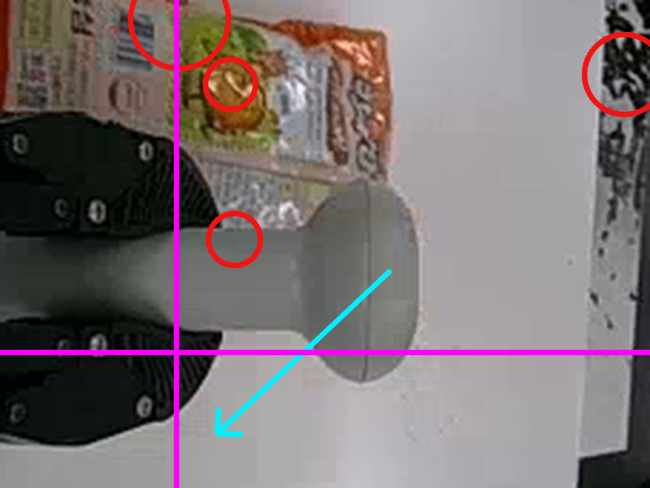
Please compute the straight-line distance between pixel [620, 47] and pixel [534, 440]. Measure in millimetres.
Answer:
around 1737 mm
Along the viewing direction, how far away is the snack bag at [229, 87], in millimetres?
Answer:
around 300 mm
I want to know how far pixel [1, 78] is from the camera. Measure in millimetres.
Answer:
around 270 mm
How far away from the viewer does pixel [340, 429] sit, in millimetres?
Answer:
around 412 mm
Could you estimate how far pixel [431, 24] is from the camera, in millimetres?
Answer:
around 461 mm
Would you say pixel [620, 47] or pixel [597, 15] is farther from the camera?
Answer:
pixel [620, 47]
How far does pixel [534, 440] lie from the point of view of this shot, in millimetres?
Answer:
around 519 mm
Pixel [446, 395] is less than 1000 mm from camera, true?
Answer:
yes
